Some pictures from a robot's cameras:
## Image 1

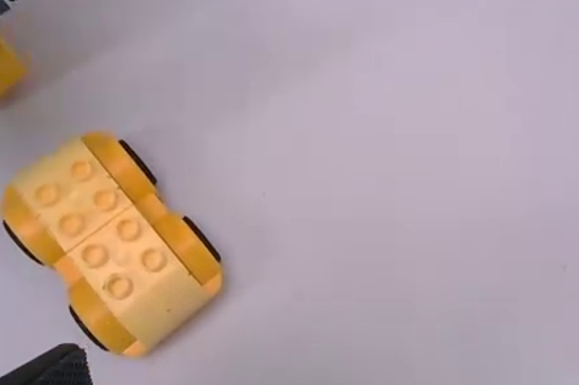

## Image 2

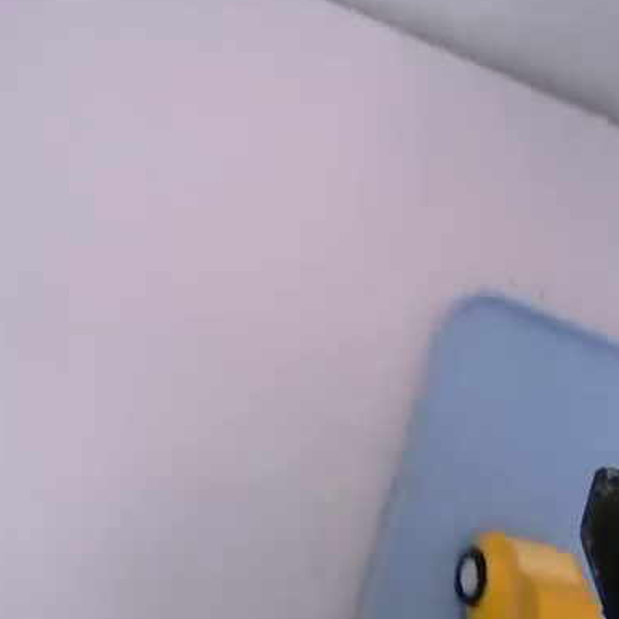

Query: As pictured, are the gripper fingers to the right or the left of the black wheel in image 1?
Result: Right.
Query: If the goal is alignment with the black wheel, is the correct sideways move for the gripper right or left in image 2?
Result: Right.
